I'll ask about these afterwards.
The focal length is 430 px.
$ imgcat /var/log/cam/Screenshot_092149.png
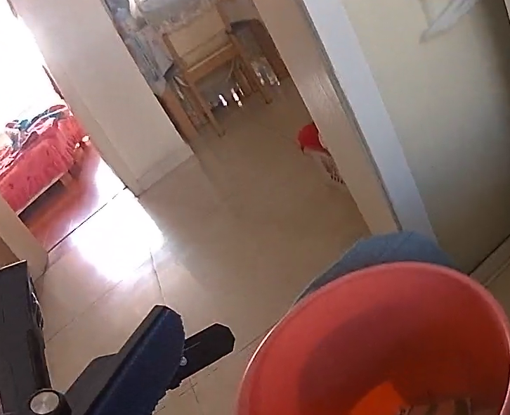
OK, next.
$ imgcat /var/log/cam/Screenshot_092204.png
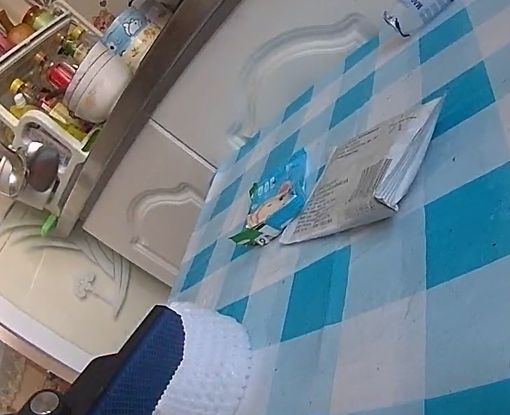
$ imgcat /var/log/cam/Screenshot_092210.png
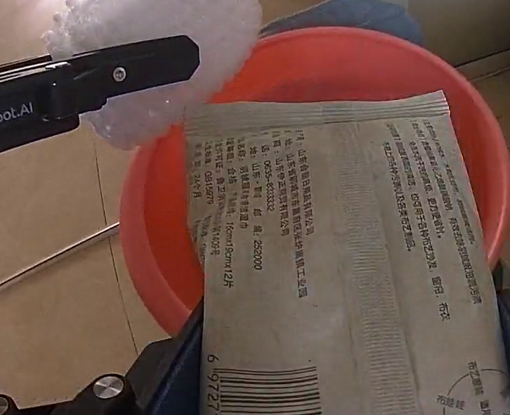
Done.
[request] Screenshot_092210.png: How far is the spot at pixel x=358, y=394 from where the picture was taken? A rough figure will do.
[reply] It's roughly 0.1 m from the lens.
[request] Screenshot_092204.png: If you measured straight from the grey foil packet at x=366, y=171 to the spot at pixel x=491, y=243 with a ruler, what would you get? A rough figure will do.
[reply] About 0.1 m, straight-line.
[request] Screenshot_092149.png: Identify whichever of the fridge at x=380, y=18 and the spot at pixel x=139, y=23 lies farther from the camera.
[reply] I'd go with the spot at pixel x=139, y=23.
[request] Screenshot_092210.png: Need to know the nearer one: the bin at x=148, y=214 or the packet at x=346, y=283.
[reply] The packet is nearer.
